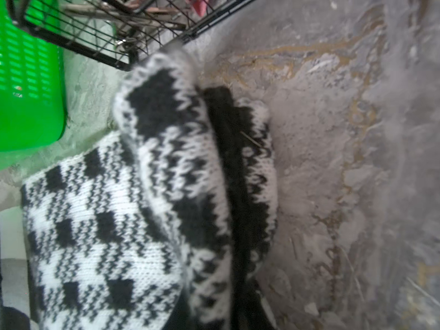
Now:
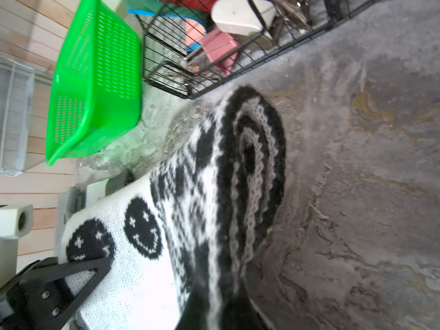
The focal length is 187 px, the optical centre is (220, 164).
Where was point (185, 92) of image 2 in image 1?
[125, 58]
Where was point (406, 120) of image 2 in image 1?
out of view
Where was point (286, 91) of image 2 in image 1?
[334, 39]
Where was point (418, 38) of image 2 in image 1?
out of view
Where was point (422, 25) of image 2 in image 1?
out of view
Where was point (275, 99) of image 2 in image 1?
[308, 58]
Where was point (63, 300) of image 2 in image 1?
out of view
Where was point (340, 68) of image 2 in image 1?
out of view
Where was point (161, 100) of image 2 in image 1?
[89, 77]
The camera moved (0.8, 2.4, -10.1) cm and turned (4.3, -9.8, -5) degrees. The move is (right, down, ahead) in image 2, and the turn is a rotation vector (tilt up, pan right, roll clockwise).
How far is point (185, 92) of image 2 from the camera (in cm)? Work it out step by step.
In image 1: (125, 58)
Lens distortion: small, but non-square pixels can throw off triangulation
Depth ~ 28.3 cm
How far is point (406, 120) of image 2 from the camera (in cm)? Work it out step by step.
In image 1: out of view, so can't triangulate
Depth ~ 12.5 cm
